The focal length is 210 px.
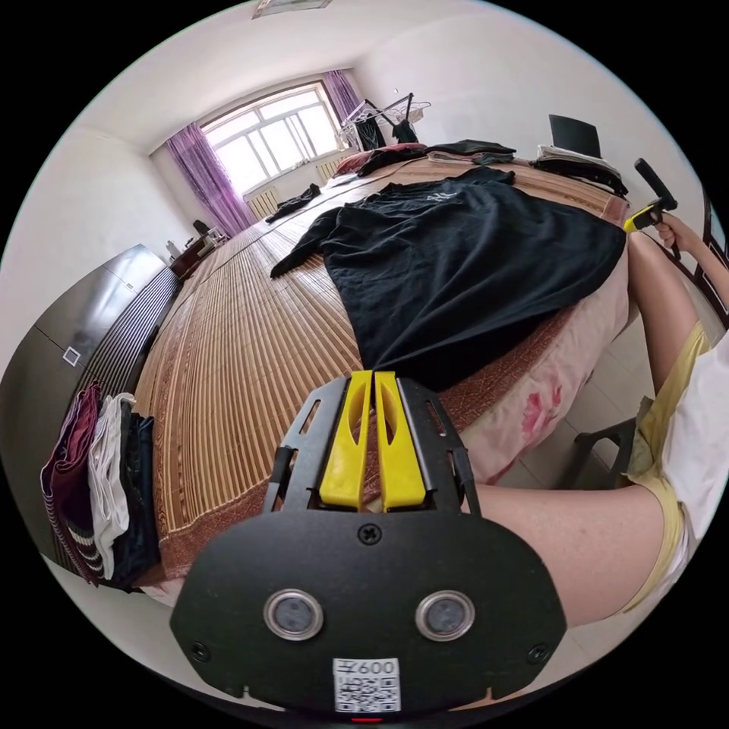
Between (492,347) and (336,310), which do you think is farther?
(336,310)

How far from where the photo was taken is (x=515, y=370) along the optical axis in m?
0.204

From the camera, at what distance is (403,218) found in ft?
1.629

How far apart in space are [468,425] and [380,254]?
1.265ft

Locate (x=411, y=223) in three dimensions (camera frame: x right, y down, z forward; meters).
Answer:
(0.111, -0.375, 0.460)

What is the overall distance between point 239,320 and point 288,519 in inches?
21.57

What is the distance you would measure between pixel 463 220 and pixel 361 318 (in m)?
0.388

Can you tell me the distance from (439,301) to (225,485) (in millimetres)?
392

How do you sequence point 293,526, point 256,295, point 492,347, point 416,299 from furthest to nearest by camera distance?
point 256,295
point 416,299
point 492,347
point 293,526

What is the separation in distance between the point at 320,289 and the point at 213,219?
5145 mm

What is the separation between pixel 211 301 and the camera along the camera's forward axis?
66.5cm

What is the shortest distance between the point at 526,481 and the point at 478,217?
85.8cm

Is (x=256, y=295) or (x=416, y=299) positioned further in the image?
(x=256, y=295)

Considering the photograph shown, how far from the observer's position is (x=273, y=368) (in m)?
0.328

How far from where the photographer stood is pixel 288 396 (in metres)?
0.285

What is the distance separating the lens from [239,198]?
3101 millimetres

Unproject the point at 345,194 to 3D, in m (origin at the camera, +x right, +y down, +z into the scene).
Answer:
(-0.125, -0.996, 0.954)

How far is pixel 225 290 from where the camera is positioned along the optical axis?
0.667 metres

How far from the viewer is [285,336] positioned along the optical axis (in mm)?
369

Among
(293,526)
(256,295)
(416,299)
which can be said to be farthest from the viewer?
(256,295)

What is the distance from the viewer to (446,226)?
41.5 centimetres

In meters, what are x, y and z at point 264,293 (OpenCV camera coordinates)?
(-0.276, -0.208, 0.510)
